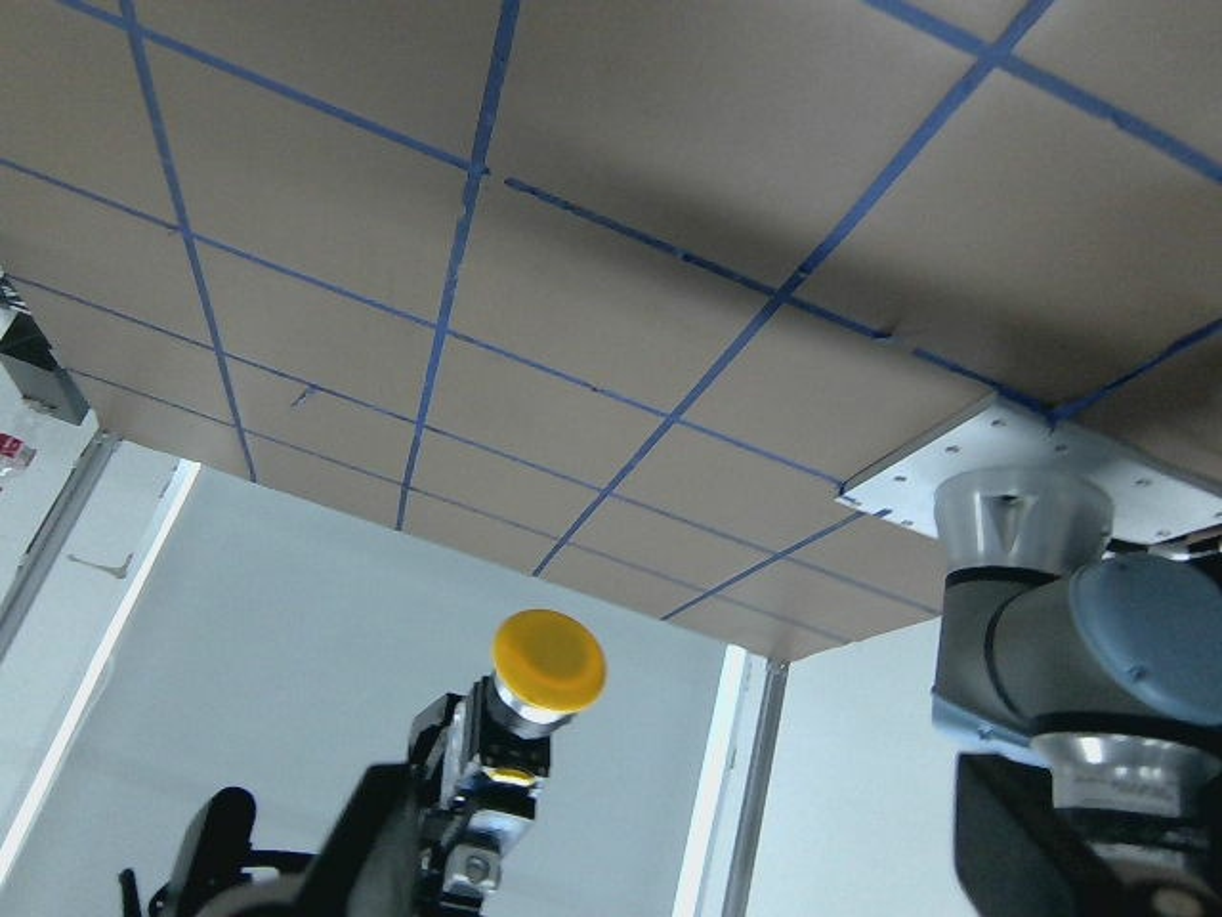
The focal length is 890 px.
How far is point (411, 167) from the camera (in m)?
0.64
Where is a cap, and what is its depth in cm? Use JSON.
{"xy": [548, 658], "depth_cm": 32.7}
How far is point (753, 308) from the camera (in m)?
0.69
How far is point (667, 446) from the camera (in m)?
0.94
